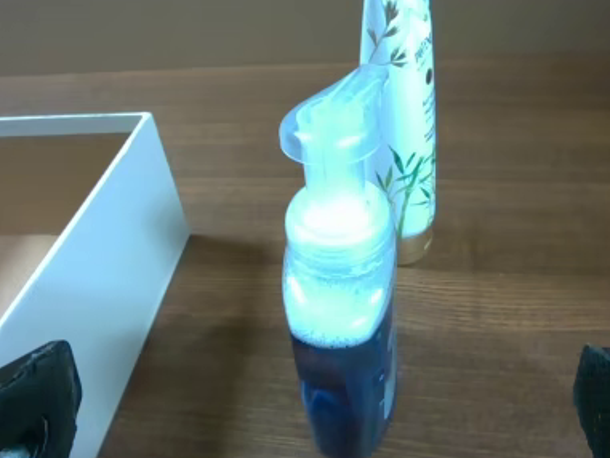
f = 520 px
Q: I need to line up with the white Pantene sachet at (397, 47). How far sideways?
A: For the white Pantene sachet at (397, 47): 2.6 cm to the right.
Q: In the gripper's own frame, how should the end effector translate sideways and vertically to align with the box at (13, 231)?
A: Aligning the claw with the box at (13, 231) in the tool frame takes 25.2 cm to the left and 12.9 cm down.
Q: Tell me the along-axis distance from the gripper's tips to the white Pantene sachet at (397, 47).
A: 17.7 cm ahead.
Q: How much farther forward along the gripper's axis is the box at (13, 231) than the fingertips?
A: Looks like 26.8 cm.
